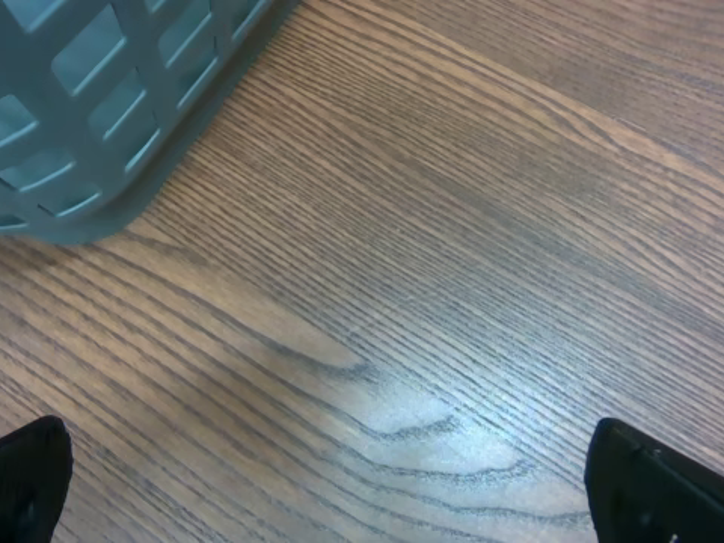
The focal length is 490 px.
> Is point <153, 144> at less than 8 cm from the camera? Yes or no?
no
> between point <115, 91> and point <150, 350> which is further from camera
point <150, 350>
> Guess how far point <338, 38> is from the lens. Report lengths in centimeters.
24.5 cm
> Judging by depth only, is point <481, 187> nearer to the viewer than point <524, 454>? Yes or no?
no
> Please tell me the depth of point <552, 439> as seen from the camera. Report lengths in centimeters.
19.1 cm
